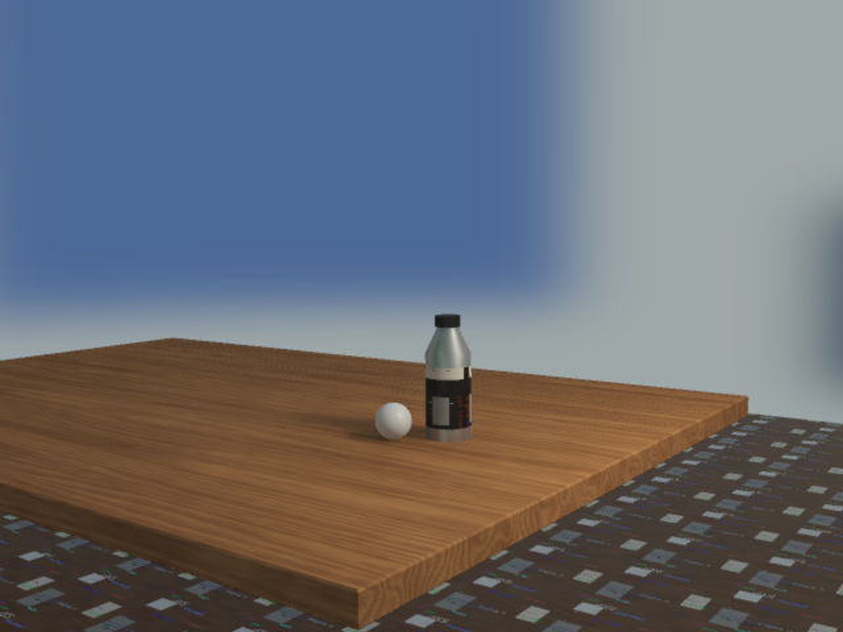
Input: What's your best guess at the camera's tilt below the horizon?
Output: 6°
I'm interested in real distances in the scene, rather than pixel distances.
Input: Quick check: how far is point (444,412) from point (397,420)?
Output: 6 centimeters
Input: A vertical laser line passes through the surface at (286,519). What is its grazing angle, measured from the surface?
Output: 90°
